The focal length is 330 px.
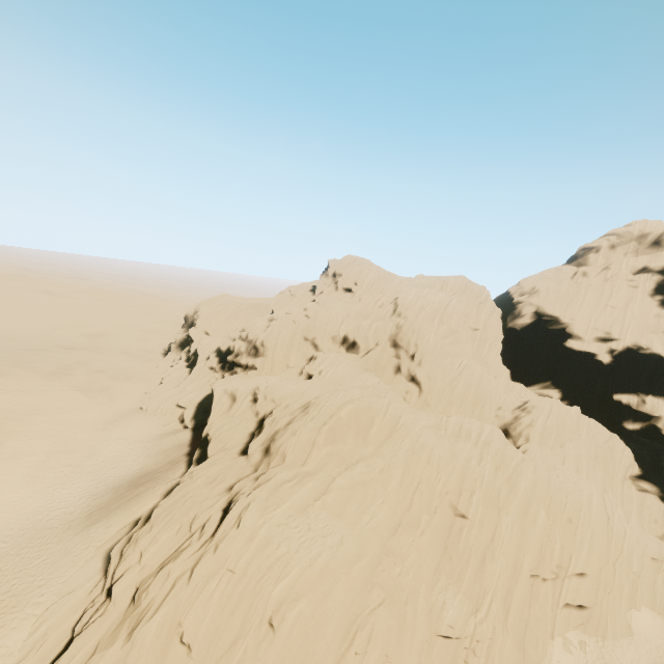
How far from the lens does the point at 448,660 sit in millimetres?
19438

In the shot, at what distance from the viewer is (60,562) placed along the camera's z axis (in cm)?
2223

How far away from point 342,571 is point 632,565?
29.4 meters

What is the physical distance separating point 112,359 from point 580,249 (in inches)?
3379

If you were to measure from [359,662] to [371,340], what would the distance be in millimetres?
31291

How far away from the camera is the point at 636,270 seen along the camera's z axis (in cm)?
4700

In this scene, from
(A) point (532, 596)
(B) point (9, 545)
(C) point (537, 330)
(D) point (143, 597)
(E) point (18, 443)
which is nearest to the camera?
(D) point (143, 597)

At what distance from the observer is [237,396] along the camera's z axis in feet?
116

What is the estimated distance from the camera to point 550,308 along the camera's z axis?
47562 mm

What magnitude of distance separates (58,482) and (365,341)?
1337 inches

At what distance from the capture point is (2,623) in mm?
18594

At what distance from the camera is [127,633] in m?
15.4

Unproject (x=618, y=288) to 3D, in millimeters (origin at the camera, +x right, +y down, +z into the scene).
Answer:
(40071, -6014, 46375)

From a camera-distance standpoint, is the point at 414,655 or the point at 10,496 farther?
the point at 10,496

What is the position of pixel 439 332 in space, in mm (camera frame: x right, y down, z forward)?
(13948, 67, 43125)

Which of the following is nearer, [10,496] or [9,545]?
[9,545]

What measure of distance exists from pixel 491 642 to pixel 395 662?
864 centimetres

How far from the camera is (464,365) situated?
39188 mm

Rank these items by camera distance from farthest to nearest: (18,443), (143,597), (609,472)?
(609,472)
(18,443)
(143,597)

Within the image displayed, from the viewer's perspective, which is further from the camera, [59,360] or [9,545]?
[59,360]

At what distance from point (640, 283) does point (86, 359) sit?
8892 cm

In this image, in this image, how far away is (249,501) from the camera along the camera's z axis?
1912 cm

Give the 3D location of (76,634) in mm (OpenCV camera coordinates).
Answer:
(-13276, 15699, 17234)
